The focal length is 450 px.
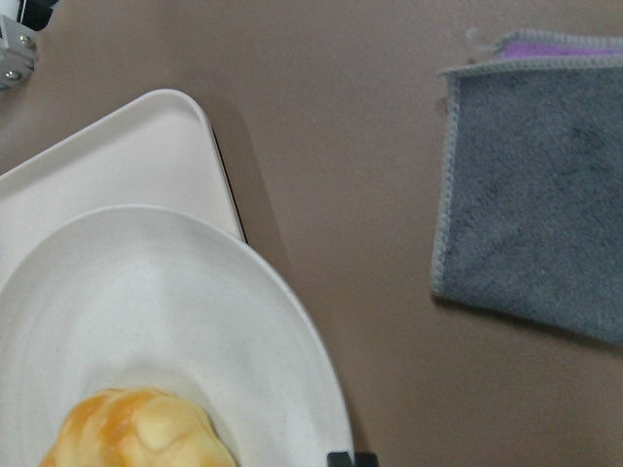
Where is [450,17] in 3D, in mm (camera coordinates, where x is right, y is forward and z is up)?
(70, 229, 109)

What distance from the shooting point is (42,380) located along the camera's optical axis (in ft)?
0.767

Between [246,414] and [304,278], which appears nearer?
[246,414]

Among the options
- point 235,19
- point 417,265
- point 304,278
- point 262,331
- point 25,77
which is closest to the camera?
point 262,331

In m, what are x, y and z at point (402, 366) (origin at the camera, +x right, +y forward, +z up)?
(0.044, 0.222, -0.066)

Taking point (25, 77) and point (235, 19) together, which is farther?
point (25, 77)

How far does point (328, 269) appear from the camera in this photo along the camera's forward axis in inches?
9.43

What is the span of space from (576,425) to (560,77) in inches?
6.07

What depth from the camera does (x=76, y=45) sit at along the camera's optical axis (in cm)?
31.7

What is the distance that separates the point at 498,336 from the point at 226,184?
16.5cm

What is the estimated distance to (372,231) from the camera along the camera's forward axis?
0.233m

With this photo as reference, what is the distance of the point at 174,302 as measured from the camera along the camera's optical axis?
8.62 inches

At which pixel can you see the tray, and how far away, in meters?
(127, 156), 0.291 meters

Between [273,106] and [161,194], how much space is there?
0.088 m

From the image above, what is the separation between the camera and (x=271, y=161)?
0.257m

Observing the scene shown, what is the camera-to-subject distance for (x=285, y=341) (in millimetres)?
193

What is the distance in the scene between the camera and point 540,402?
0.657ft

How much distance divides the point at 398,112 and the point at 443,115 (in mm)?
23
